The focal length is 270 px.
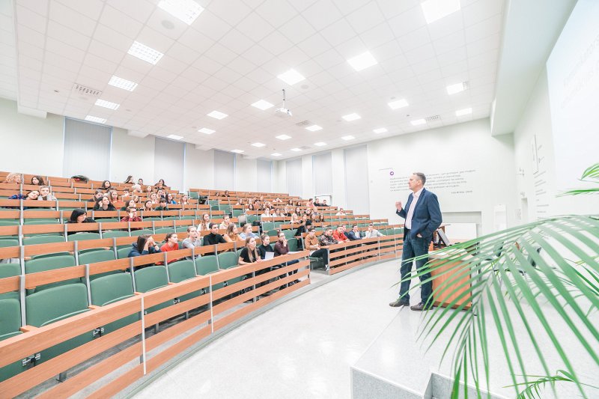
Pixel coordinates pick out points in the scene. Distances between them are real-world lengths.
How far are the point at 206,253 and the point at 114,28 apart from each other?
3838 millimetres

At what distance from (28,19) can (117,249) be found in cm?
372

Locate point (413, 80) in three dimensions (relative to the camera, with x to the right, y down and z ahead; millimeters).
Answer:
(2552, -2661, 5973)

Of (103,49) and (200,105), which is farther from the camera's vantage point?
(200,105)

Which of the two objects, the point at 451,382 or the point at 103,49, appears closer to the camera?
the point at 451,382

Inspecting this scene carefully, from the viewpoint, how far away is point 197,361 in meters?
2.25

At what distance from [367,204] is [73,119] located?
10497 mm

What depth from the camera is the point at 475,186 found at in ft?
27.8

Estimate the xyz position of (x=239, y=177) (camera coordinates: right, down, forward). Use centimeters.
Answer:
(-289, -104, 1281)

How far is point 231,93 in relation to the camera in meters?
6.44

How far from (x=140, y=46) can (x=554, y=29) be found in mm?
6099

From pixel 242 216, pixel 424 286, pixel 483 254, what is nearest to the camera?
pixel 483 254

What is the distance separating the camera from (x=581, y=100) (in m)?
2.53

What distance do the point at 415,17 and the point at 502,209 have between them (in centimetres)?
648

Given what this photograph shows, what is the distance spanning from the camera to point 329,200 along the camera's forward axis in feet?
40.7

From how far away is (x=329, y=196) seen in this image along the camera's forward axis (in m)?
12.4

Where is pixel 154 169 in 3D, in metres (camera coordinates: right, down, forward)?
(-5.42, -1.12, 10.00)

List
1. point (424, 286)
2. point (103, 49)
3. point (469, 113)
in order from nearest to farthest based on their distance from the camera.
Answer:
point (424, 286)
point (103, 49)
point (469, 113)

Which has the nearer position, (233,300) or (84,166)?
(233,300)

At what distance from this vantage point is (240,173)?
12.9m

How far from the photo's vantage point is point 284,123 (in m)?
8.46

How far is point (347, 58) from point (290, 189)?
9.11 meters

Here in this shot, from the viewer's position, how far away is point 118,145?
9.09 meters
